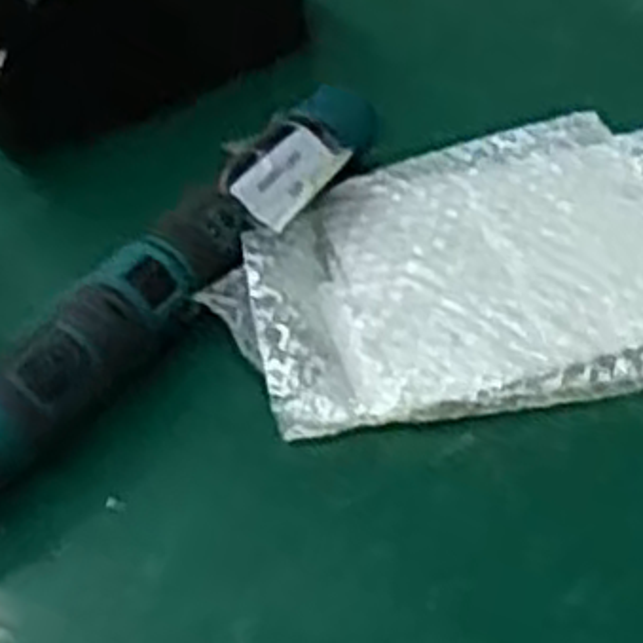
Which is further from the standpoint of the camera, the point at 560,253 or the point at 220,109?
the point at 220,109

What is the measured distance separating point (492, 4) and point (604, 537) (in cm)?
37.2

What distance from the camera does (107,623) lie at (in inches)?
18.40

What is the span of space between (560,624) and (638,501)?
0.060 meters

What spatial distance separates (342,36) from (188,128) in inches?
3.95

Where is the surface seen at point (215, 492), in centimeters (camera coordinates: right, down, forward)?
(-3.8, 6.1, 50.8)

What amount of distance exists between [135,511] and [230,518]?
33 mm

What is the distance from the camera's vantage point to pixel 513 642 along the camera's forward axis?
0.449 m

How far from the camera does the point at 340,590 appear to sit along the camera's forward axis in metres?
0.476

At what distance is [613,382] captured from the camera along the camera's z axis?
514mm

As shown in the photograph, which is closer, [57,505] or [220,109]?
[57,505]

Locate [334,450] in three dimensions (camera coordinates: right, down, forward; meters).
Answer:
(0.005, 0.047, 0.515)

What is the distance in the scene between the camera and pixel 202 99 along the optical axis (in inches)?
27.22

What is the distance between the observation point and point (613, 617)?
0.451 meters

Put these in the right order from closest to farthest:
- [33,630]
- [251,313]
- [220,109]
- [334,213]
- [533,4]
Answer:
[33,630] < [251,313] < [334,213] < [220,109] < [533,4]

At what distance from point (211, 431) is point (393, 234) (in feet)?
0.402

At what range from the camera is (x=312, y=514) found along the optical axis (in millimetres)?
498

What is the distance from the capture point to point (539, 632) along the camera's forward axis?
449 mm

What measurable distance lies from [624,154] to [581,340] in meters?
0.121

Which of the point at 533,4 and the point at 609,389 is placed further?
the point at 533,4

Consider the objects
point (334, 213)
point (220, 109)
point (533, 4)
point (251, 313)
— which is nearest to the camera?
point (251, 313)

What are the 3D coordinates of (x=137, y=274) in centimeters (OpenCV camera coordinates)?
(-6.9, -1.8, 54.7)

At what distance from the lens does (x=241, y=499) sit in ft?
1.653
